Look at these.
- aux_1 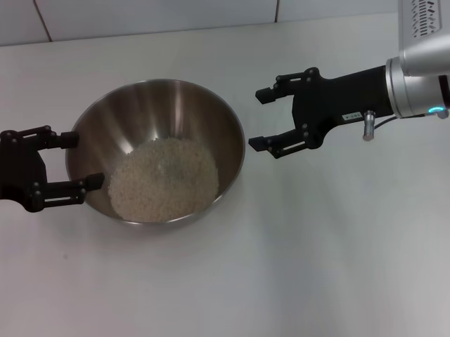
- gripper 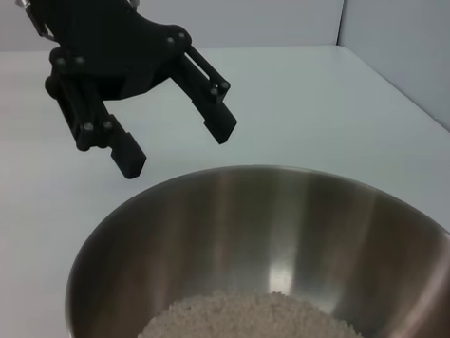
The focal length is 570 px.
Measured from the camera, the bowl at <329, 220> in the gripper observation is 39.9 cm away.
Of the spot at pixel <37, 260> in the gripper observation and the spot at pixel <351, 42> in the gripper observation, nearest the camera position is the spot at pixel <37, 260> in the gripper observation.
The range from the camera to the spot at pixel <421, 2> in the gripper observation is 67.0 cm.
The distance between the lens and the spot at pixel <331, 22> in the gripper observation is 84.9 cm.
